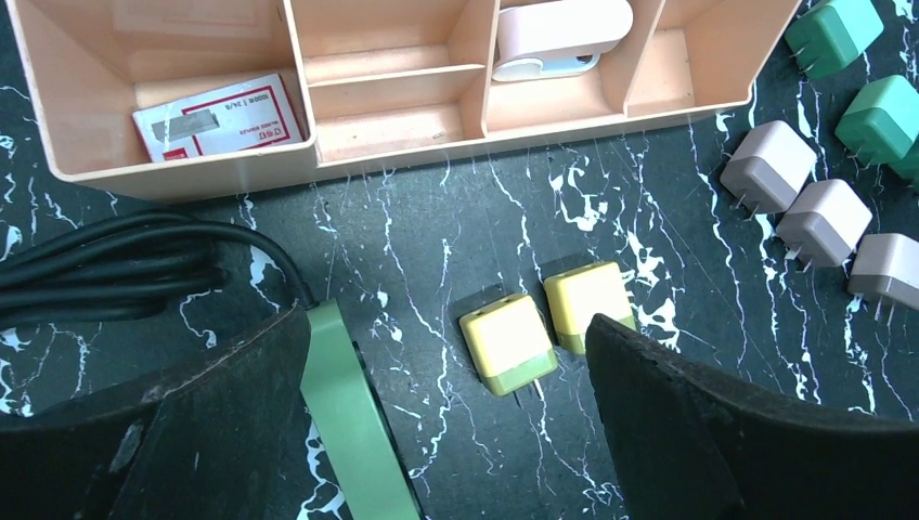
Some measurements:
Prompt: Turning the picture a quarter turn clockwise, is the yellow plug at x=505, y=333 then above or below the green power strip at x=336, y=390?
A: below B: above
Response: A: below

Prompt: Splitting the photo into two halves along a vertical line through the gripper, is the green power strip at x=336, y=390 found in the right or left part?
A: right B: left
Response: B: left

